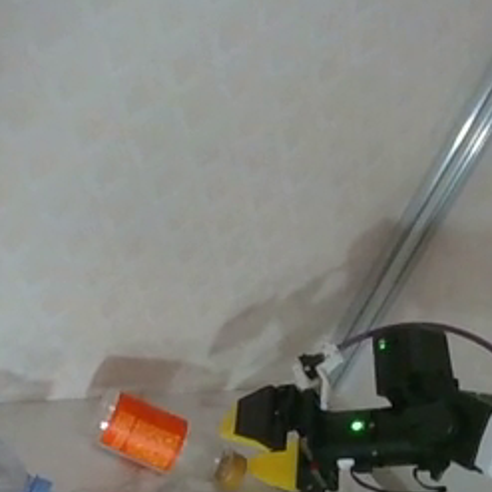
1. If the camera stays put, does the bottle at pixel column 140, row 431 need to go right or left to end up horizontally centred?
right
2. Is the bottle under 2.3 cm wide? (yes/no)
No
